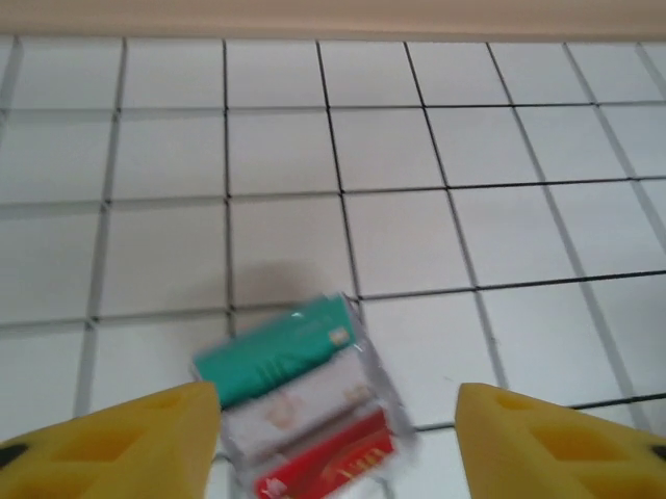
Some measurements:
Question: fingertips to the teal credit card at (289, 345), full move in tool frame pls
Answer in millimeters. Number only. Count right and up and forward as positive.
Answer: [-27, -88, 127]

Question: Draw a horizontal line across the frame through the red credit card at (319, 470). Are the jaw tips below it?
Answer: no

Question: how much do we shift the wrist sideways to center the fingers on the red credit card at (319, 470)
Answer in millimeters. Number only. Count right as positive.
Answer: -8

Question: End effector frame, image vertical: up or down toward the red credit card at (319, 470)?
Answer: down

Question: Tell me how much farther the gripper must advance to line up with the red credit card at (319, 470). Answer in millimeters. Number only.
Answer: 86

